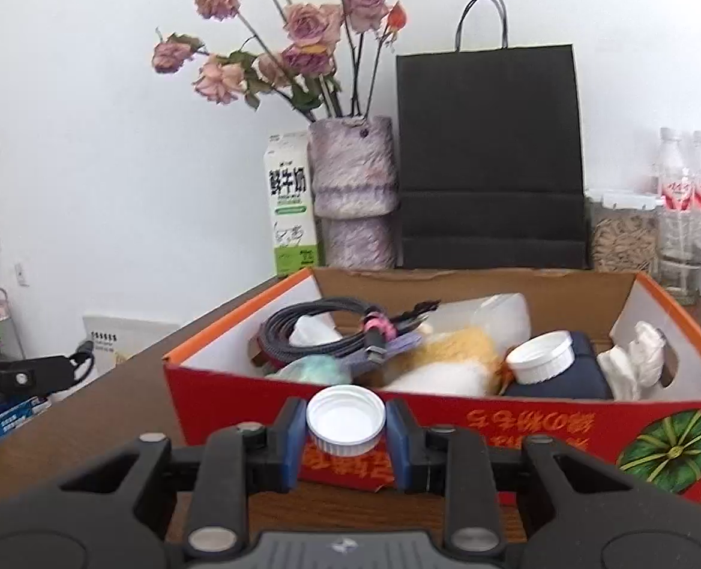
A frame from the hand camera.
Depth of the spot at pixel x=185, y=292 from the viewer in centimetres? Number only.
98
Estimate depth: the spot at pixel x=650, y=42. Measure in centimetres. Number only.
50
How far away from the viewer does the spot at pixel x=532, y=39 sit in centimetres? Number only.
58
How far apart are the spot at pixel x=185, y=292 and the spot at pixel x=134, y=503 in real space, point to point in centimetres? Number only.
98
